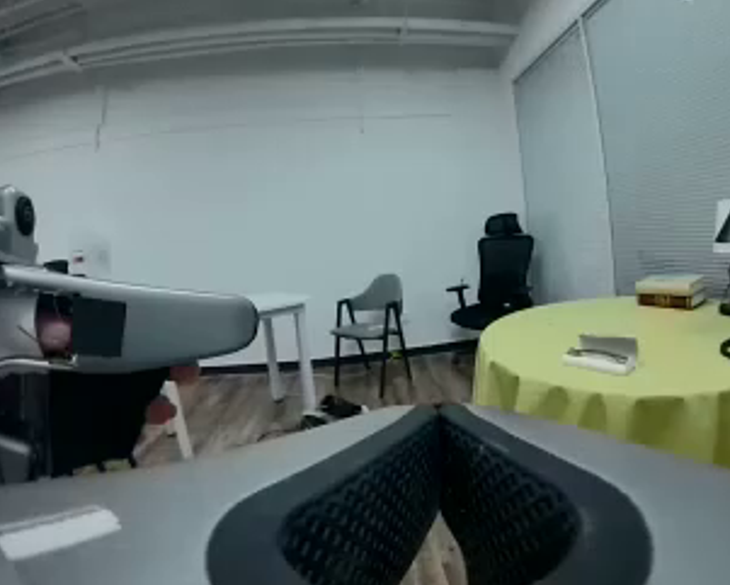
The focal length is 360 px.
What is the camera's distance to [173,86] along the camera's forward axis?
117.03 inches

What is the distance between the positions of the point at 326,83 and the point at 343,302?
1.905 meters

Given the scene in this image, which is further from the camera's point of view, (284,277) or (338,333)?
(284,277)

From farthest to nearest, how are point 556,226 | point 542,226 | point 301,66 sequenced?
1. point 301,66
2. point 542,226
3. point 556,226

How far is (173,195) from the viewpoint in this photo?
121.30 inches

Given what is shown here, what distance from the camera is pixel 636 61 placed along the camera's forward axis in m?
1.261

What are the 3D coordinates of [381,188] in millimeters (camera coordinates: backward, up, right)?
(-3028, 877, 128)

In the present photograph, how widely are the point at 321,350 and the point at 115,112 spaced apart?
294.1cm

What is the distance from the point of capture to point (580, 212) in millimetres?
2050

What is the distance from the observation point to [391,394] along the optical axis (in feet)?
8.414

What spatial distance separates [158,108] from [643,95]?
149.54 inches

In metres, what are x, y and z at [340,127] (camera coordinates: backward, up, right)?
(-2.981, 1.405, -0.248)

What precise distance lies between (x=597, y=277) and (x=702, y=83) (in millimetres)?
1289

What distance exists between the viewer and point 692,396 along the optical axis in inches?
20.81

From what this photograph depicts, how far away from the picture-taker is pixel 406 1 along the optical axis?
263.0 cm

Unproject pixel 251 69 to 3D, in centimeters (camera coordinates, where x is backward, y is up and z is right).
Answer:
(-293.8, 194.8, -111.4)

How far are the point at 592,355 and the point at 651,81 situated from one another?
147.1cm

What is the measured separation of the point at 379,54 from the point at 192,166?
1.951m

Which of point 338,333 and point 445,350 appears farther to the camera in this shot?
point 445,350

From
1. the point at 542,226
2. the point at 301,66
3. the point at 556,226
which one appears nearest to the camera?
the point at 556,226

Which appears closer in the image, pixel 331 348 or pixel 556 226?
pixel 556 226

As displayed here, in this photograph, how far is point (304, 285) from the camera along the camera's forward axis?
124.09 inches

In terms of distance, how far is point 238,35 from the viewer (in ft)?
7.922
